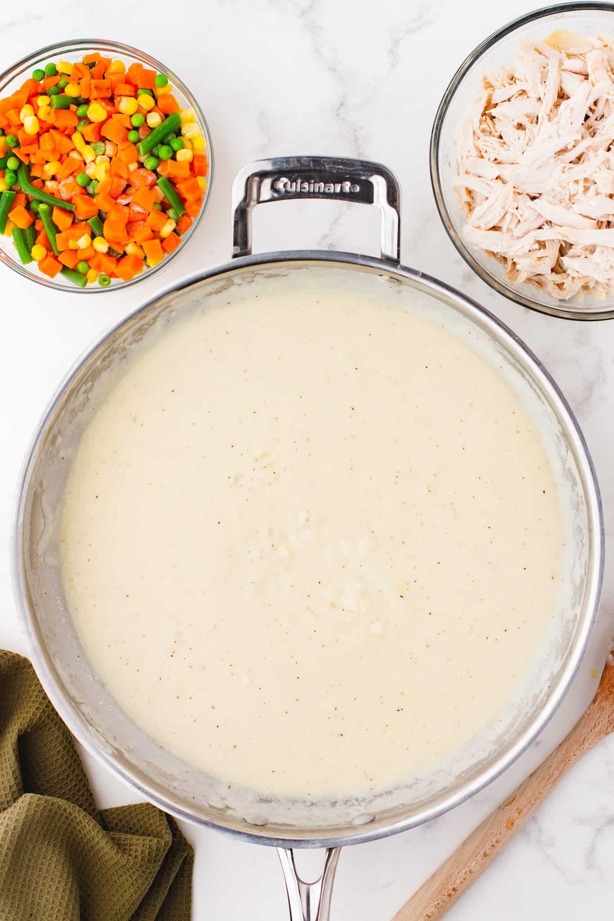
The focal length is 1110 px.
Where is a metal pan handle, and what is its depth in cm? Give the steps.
Pixel: (317, 186)
Edge pixels: (232, 190), (400, 195)
Span in pixels = √((400 − 232)² + (195 − 190)²) = 168 px
Actual span ≈ 8.4 cm
Depth = focal length × actual span ÷ span in pixels = 1110 × 8.4 ÷ 168 = 55.5 cm
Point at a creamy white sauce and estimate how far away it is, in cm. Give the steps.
Pixel: (310, 543)
Edge pixels: (181, 322), (439, 761)
Span in pixels = √((439 − 181)² + (761 − 322)²) = 509 px
Actual span ≈ 27.3 cm
Depth = focal length × actual span ÷ span in pixels = 1110 × 27.3 ÷ 509 = 59.5 cm
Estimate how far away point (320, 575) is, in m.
0.590
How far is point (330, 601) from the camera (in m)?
0.592
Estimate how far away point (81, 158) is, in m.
0.621
